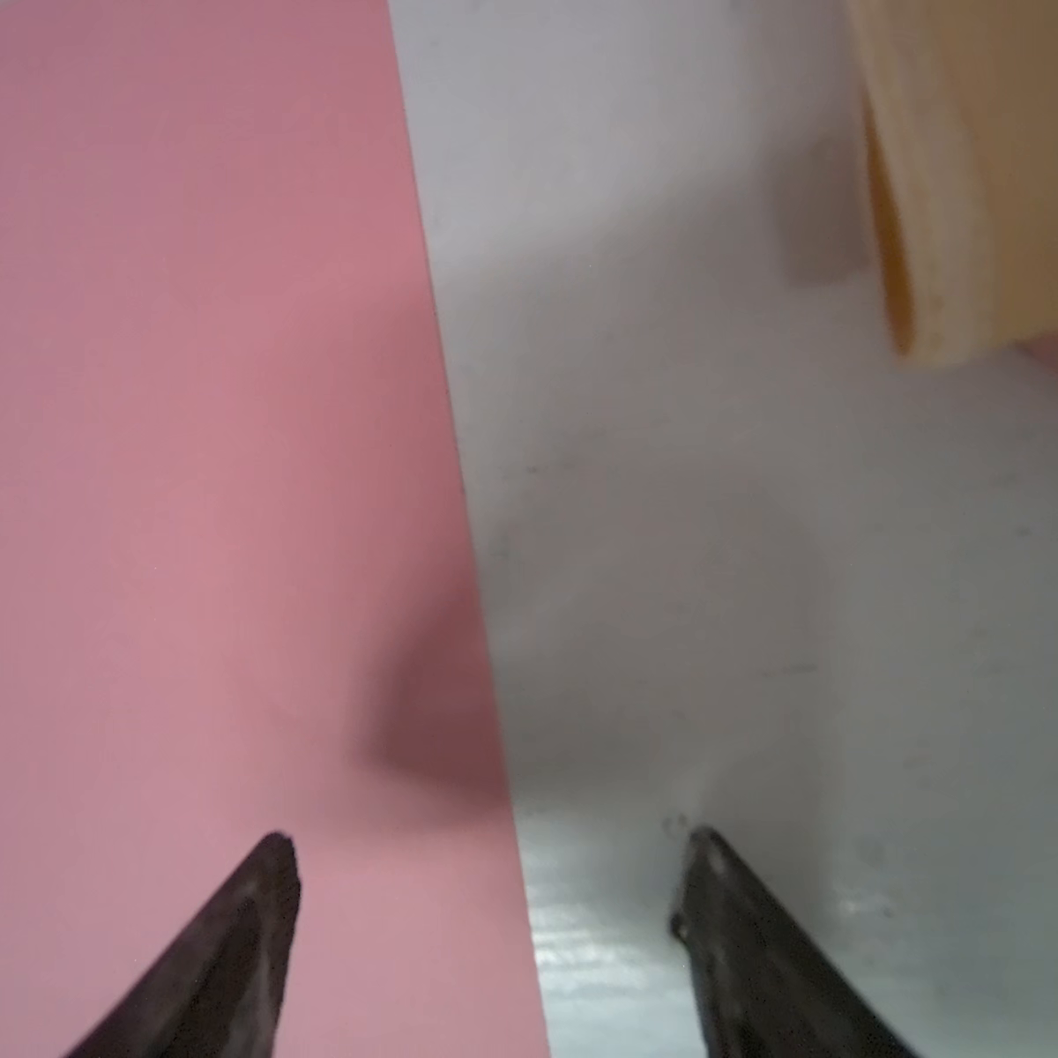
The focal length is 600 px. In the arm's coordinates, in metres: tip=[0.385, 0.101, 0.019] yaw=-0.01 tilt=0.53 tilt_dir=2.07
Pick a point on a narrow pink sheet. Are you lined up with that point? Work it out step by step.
Narrow pink sheet: at (64, 295)
Spot straight below the gripper: (500, 834)
Error right in the picture ≈ -0.094 m
Error up in the picture ≈ 0.095 m
Picture right, in the arm's axes = (cos(yaw), sin(yaw)) = (cos(-0.01), sin(-0.01)) = (1.000, -0.010)
Picture up, in the arm's axes = (-sin(yaw), cos(yaw)) = (0.010, 1.000)
Move = error right × picture right + error up × picture up = -0.094 × (1.000, -0.010) + 0.095 × (0.010, 1.000) = (-0.093, 0.096) m
Target = tip + move = (0.385, 0.101) + (-0.093, 0.096) = (0.292, 0.197) m
Length of the move = √((-0.093)² + 0.096²) = 0.134 m
Lined up (within 0.02 m)? 0.134 ≥ 0.02, so no
